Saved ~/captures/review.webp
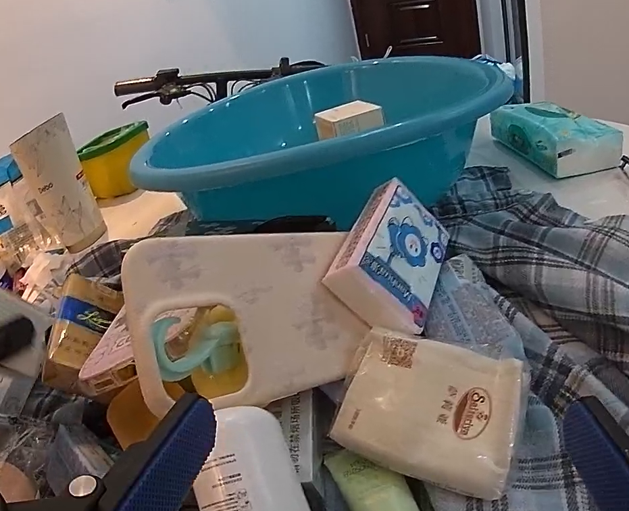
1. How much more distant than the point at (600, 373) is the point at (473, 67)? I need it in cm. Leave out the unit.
18.9
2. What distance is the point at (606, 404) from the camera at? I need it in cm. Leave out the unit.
14.0
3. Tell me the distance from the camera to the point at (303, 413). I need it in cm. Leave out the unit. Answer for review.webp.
17.8
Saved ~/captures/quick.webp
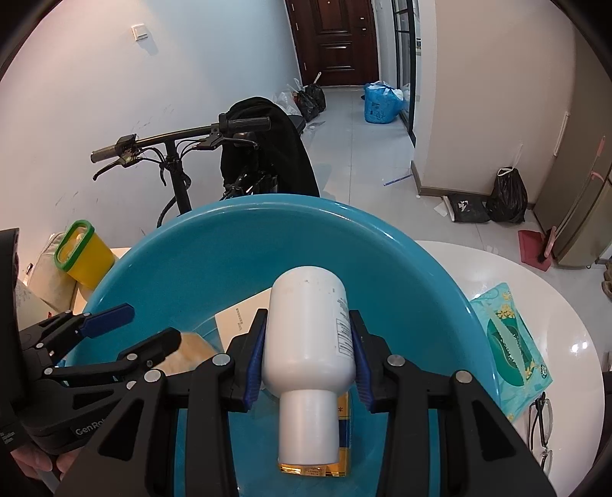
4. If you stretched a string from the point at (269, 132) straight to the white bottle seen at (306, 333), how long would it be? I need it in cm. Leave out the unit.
85.1
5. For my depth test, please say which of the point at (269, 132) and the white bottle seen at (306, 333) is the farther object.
point at (269, 132)
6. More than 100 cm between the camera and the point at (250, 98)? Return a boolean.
false
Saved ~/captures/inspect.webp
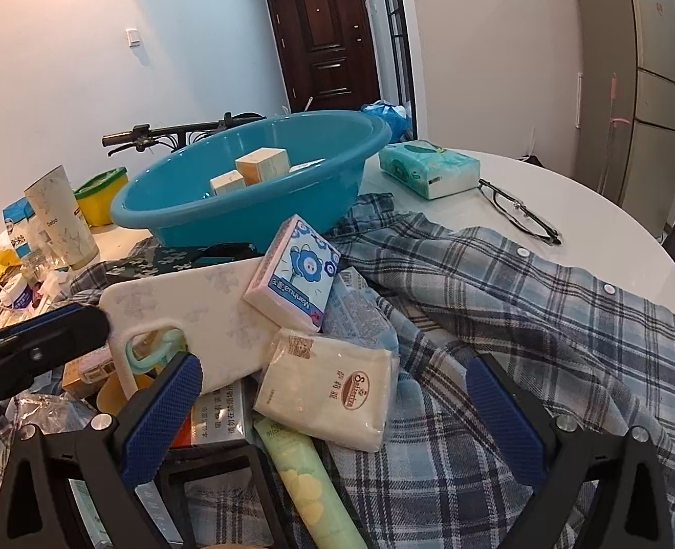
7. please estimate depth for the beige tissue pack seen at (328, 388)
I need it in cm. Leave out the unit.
16.5
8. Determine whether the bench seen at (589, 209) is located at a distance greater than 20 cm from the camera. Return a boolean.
true
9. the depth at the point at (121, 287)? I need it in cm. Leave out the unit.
13.5
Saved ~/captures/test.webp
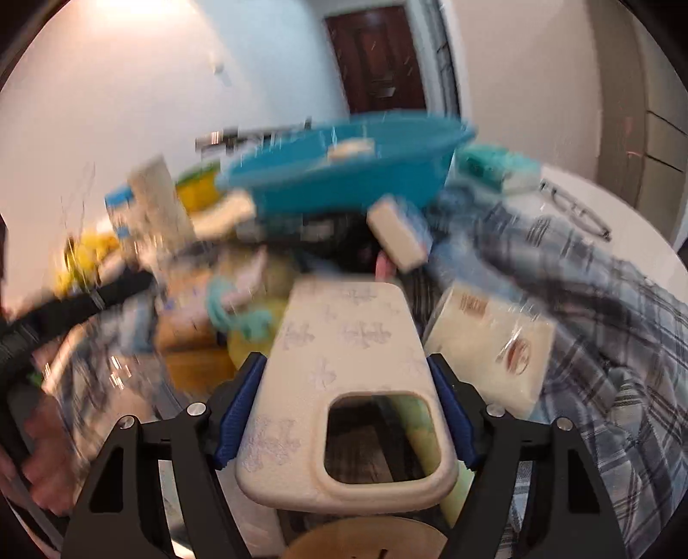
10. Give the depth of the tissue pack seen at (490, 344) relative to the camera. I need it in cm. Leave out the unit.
12.5
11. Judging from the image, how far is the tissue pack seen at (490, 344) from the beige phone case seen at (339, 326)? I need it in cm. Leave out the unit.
8.3
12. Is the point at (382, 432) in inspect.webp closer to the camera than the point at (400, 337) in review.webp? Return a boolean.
true
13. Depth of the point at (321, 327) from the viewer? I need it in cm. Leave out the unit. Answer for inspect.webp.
20.4
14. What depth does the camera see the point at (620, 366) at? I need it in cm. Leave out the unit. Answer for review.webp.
16.0
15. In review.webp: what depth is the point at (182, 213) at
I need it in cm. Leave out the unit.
45.0
